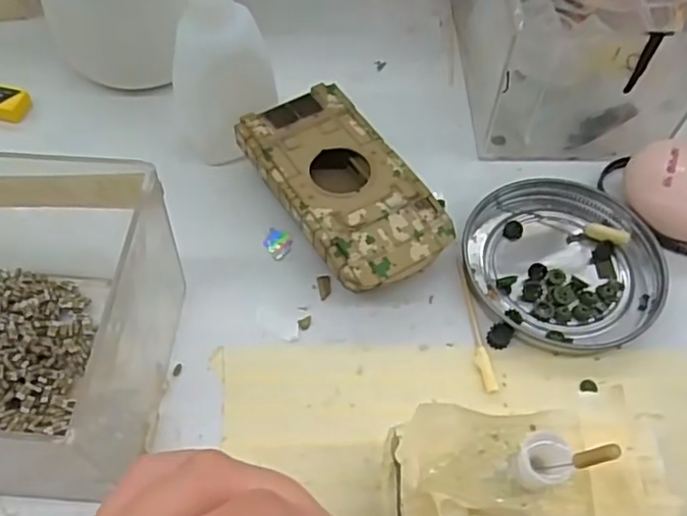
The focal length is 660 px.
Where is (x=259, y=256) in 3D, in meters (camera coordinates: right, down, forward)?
(-0.035, -0.001, 0.272)

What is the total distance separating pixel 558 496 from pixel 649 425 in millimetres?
39

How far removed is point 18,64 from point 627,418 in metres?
0.315

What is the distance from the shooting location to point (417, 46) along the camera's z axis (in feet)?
1.122

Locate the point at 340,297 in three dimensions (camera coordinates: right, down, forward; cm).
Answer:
(-0.1, 1.6, 26.1)

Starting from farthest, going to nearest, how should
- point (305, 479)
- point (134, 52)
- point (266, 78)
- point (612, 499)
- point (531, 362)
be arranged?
point (134, 52)
point (266, 78)
point (531, 362)
point (305, 479)
point (612, 499)

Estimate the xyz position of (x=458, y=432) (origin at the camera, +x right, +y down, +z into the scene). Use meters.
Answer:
(0.034, 0.052, 0.196)

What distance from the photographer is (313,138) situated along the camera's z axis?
27.5 centimetres

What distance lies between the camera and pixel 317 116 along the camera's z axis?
0.919ft

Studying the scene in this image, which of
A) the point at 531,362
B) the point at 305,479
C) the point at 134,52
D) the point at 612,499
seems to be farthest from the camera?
the point at 134,52

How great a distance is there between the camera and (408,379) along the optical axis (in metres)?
0.242

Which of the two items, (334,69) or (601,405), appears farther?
(334,69)

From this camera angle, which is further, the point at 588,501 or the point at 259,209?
the point at 259,209

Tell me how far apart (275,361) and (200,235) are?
68 mm

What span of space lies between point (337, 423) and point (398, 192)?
9.2cm

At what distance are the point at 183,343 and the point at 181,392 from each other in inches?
0.76

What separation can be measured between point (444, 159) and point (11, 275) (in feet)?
0.626

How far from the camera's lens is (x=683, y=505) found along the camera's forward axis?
0.188m

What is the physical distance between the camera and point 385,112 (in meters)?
0.322

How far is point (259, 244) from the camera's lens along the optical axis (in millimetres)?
275

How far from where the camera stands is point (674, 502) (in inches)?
7.38

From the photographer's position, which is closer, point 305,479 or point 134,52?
point 305,479

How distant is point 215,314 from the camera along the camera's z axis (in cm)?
25.4
